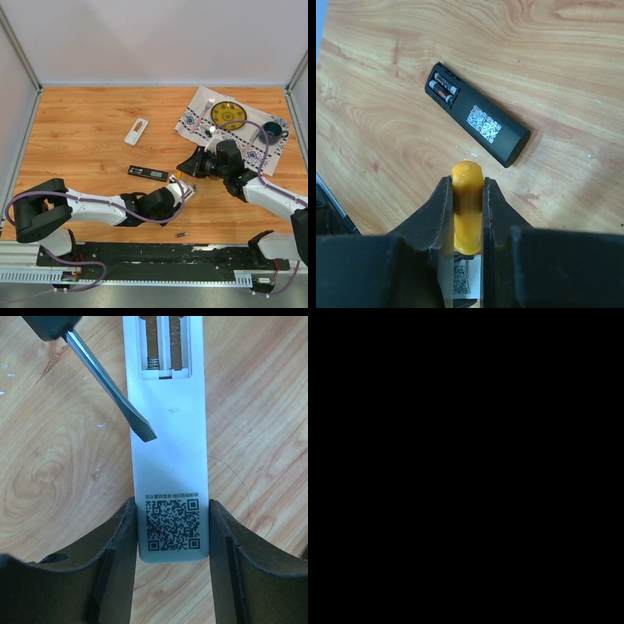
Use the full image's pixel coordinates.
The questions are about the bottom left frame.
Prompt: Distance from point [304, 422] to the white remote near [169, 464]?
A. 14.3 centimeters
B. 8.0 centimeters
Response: B

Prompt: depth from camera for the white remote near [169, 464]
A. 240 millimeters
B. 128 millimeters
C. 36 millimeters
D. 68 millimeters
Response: B

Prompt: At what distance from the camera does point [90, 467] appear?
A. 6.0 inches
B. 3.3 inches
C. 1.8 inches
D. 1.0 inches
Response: A

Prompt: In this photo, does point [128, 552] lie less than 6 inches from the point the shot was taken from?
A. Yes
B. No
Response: A

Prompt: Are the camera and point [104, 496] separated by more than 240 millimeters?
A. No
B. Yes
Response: A

